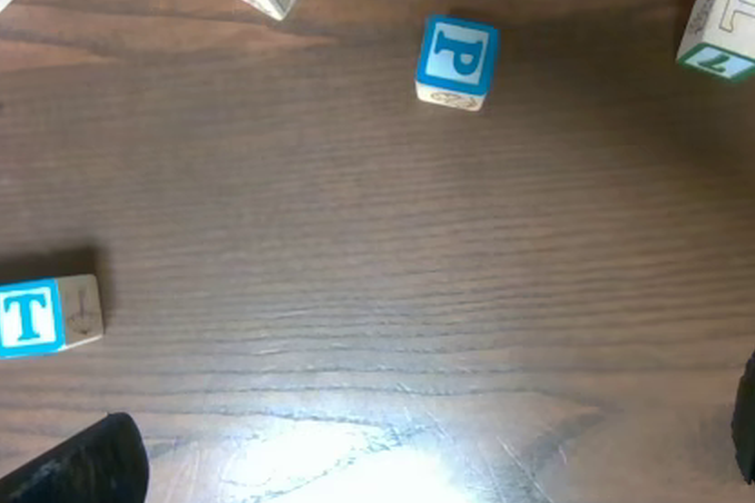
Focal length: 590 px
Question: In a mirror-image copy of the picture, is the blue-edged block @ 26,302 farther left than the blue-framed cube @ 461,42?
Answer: No.

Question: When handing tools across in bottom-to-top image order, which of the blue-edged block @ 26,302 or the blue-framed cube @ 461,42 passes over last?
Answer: The blue-framed cube.

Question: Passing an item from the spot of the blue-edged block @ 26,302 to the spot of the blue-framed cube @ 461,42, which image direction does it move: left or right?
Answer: Right.

